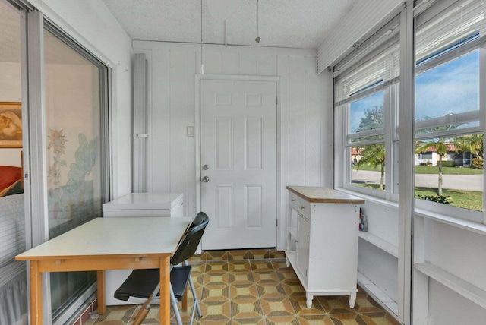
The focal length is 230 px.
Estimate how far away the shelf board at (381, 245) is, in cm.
189.6
